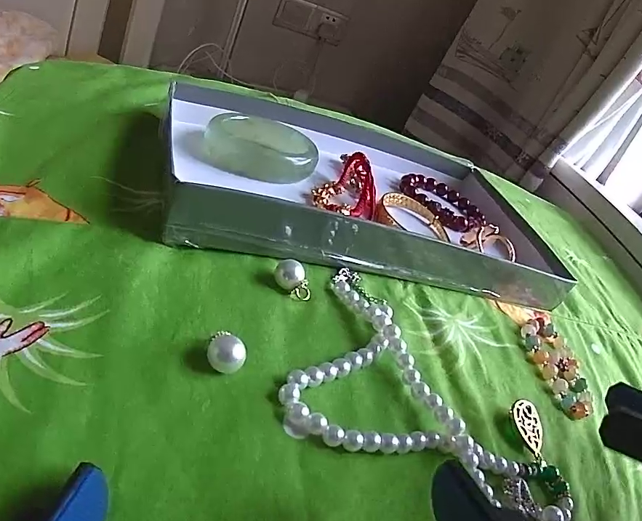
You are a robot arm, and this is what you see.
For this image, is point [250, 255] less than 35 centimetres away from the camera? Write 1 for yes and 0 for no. 1
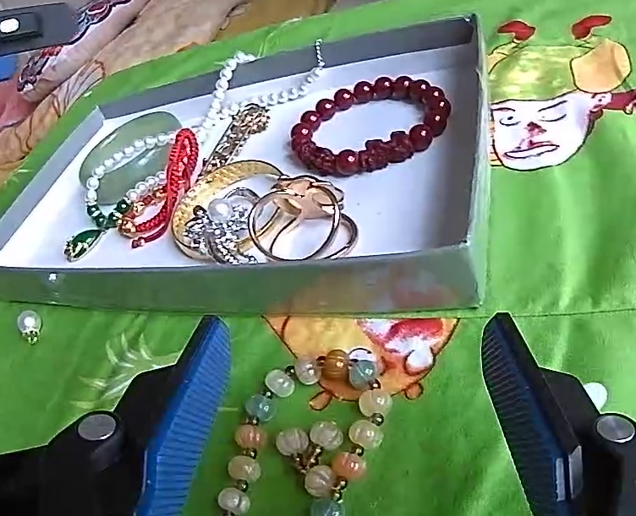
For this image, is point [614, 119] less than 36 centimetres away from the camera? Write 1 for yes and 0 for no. 1
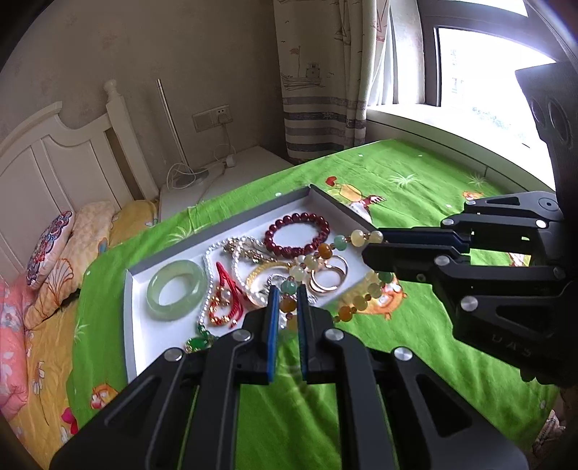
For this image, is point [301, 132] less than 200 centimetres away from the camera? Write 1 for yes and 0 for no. 1
